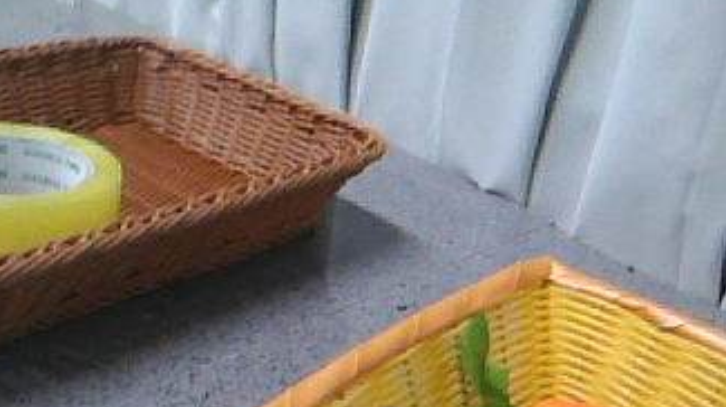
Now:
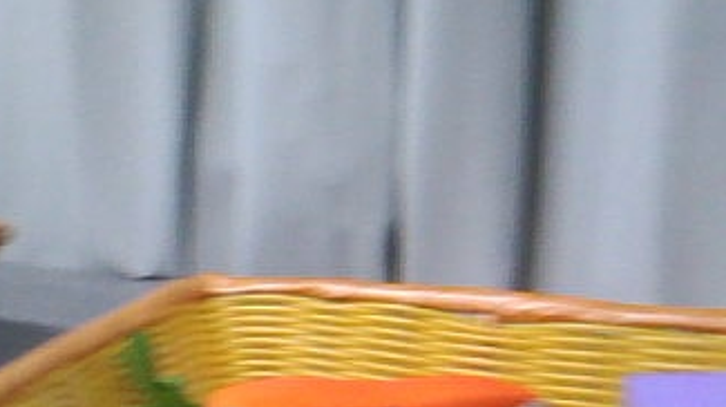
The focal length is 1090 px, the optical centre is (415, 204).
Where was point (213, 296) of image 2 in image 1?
[550, 284]
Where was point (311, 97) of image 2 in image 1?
[693, 82]
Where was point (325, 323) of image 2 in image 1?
[646, 346]
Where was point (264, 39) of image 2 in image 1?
[663, 13]
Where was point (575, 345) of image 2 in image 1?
out of view
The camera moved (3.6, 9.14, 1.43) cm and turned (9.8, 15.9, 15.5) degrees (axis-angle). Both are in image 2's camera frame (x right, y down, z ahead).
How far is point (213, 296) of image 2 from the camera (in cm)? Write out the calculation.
In image 1: (550, 284)
Lens distortion: small
With the camera's turn undone = (550, 284) rotated by (-9.8, -15.9, -15.5) degrees = (291, 476)
Parallax in y = 476 - 296 = 180 px
Pixels from centre = 476 - 204 = 272 px
Depth = (focal length · move down - pixels from centre · move ahead) / parallax = (1090 · 9.14 - 272 · 1.43) / 180 = (9962.6 - 388.96) / 180 = 9573.64 / 180 = 53.2 cm
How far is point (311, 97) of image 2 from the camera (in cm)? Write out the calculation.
In image 1: (693, 82)
Lens distortion: small
With the camera's turn undone = (693, 82) rotated by (-9.8, -15.9, -15.5) degrees = (371, 242)
Parallax in y = 242 - 97 = 145 px
Pixels from centre = 242 - 204 = 38 px
Depth = (focal length · move down - pixels from centre · move ahead) / parallax = (1090 · 9.14 - 38 · 1.43) / 145 = (9962.6 - 54.34) / 145 = 9908.26 / 145 = 68.3 cm
